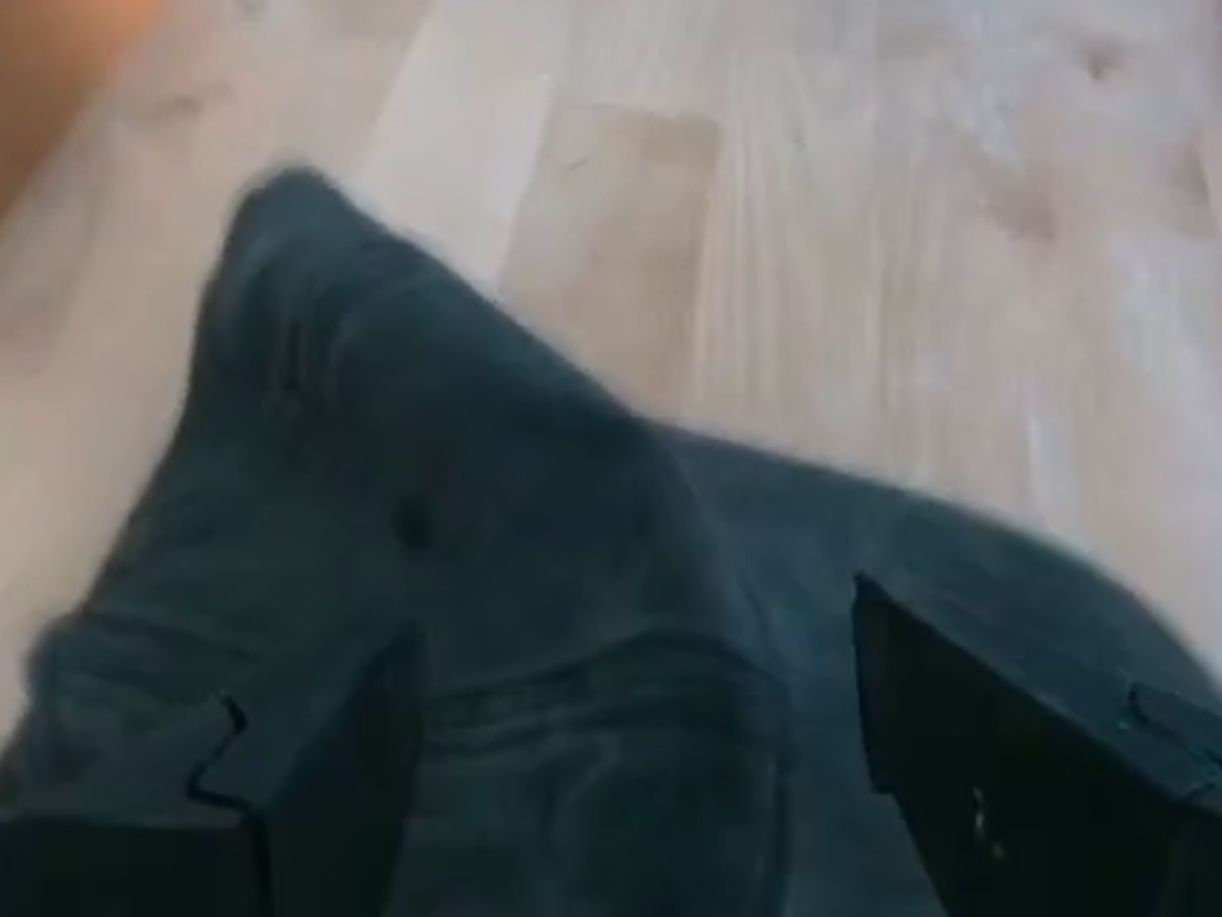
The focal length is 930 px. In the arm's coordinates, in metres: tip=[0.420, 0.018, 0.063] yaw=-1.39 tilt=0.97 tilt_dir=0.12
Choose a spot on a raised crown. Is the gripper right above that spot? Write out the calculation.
Raised crown: at (569, 572)
Spot straight below the gripper: (583, 738)
Error right in the image ≈ -0.002 m
Error up in the image ≈ 0.029 m
Image right, in the arm's axes = (cos(yaw), sin(yaw)) = (cos(-1.39), sin(-1.39)) = (0.180, -0.984)
Image up, in the arm's axes = (-sin(yaw), cos(yaw)) = (0.984, 0.180)
Move = error right × image right + error up × image up = -0.002 × (0.180, -0.984) + 0.029 × (0.984, 0.180) = (0.028, 0.007) m
Target = tip + move = (0.420, 0.018) + (0.028, 0.007) = (0.448, 0.025) m
Length of the move = √(0.028² + 0.007²) = 0.029 m
Lined up (within 0.02 m)? 0.029 ≥ 0.02, so no
